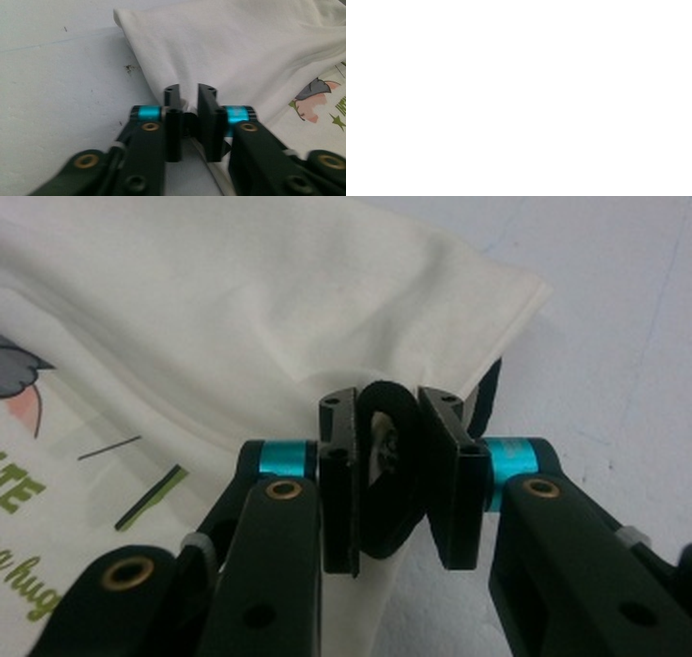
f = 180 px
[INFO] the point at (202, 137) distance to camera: 8.8 cm
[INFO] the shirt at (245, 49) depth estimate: 16.1 cm
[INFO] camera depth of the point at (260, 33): 17.9 cm
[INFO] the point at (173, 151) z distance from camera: 8.0 cm
